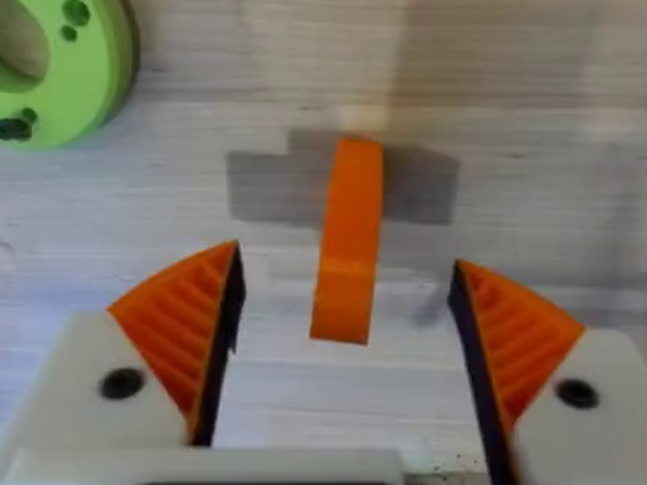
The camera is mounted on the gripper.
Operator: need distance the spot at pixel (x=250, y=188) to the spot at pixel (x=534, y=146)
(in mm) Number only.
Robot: 128
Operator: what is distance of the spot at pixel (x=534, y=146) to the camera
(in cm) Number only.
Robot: 23.7
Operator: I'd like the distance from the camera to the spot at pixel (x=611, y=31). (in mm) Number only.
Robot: 211
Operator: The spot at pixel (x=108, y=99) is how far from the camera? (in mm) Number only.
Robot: 223
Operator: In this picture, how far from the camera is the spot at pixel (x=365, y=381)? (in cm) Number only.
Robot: 31.4
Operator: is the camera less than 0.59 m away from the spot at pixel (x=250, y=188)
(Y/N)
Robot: Y
